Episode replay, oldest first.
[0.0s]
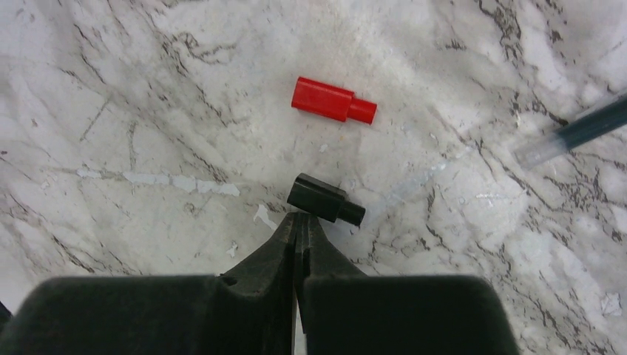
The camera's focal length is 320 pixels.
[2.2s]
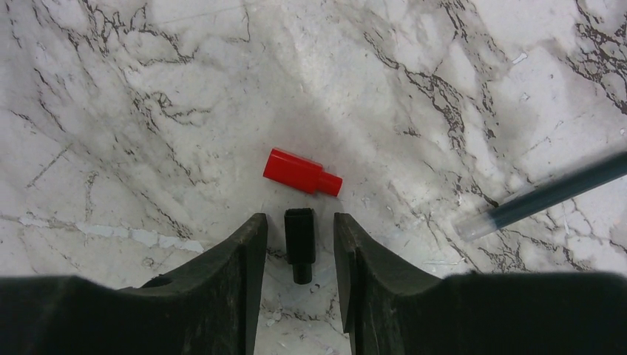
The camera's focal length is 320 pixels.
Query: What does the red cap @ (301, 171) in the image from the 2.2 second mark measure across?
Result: The physical width of the red cap @ (301, 171) in the image from the 2.2 second mark comes out to 0.014 m.
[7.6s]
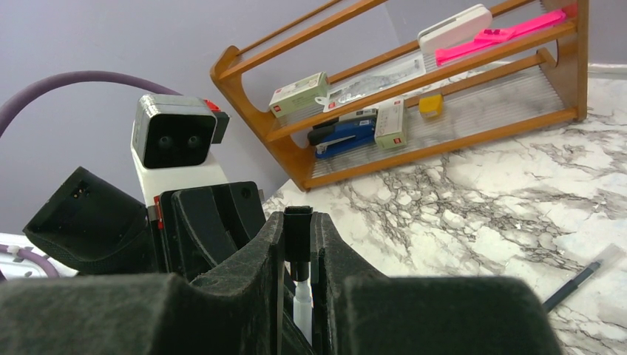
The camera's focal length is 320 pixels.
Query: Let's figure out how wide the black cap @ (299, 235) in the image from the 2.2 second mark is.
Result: The real-world width of the black cap @ (299, 235) in the image from the 2.2 second mark is close to 0.013 m.
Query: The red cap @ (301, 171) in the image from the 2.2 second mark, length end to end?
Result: Along its longest axis, the red cap @ (301, 171) in the image from the 2.2 second mark measures 0.034 m.
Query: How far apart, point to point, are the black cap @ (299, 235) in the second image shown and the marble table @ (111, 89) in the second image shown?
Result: Straight-line distance, the black cap @ (299, 235) in the second image shown to the marble table @ (111, 89) in the second image shown: 0.108 m.
